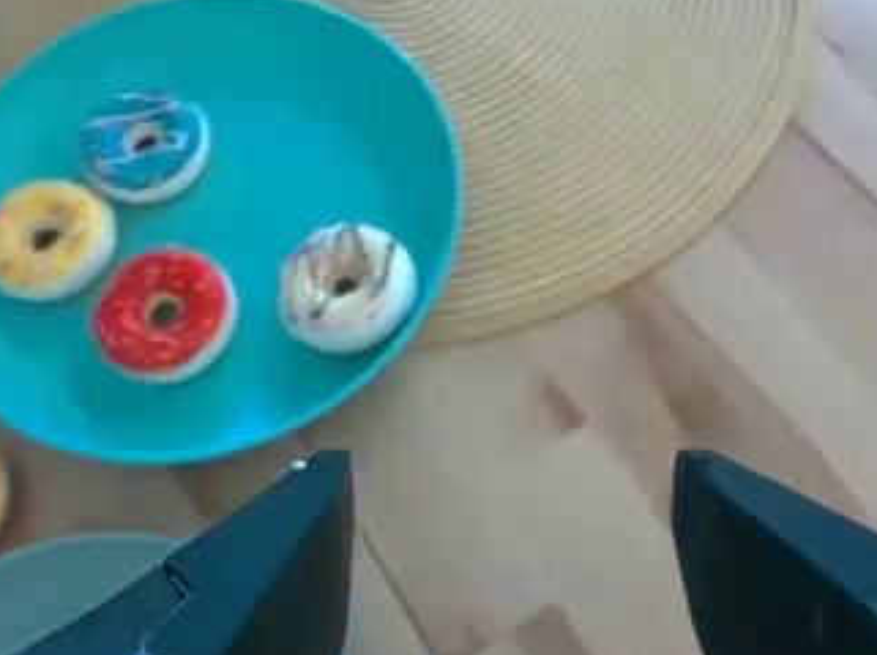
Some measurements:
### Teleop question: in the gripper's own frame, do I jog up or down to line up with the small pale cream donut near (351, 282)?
down

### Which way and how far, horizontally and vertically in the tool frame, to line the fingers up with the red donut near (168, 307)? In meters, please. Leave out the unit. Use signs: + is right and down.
[-0.111, 0.041]

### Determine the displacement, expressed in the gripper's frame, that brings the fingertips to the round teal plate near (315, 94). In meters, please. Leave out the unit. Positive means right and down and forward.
[-0.064, -0.027, 0.279]

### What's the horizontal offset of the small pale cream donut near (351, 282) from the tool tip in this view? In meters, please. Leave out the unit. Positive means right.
-0.044

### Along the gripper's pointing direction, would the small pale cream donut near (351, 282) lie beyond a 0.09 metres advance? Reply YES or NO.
YES.

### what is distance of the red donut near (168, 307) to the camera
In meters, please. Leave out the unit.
0.319

